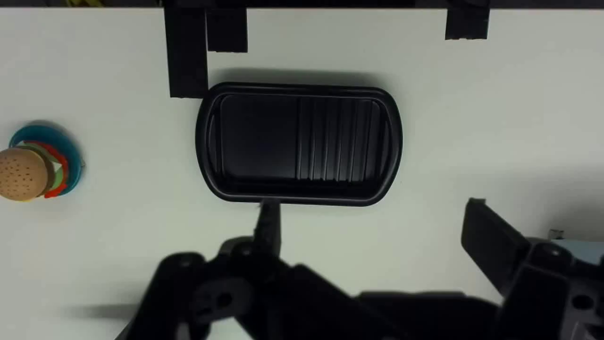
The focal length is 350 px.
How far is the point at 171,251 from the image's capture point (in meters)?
0.510

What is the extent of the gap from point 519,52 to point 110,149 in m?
0.541

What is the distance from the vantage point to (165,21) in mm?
425

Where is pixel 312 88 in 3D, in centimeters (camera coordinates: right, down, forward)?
(1.1, -10.4, 43.1)

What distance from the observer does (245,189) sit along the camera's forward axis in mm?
464

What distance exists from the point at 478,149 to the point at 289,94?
259 mm

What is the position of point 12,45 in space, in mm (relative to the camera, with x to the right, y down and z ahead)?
(-364, -158, 434)

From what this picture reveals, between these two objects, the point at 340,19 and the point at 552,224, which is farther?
the point at 552,224

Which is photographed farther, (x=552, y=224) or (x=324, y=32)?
(x=552, y=224)

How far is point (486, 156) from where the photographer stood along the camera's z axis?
460mm

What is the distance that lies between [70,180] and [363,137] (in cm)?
39.7

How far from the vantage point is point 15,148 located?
0.424 m

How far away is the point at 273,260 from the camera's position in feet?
0.364

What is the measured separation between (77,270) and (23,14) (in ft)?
1.163

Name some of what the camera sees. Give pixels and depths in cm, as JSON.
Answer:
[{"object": "burger toy", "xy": [24, 174], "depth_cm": 41.9}, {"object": "black grill pan", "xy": [298, 146], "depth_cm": 46.1}]

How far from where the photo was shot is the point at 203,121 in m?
0.434

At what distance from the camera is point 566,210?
1.567ft
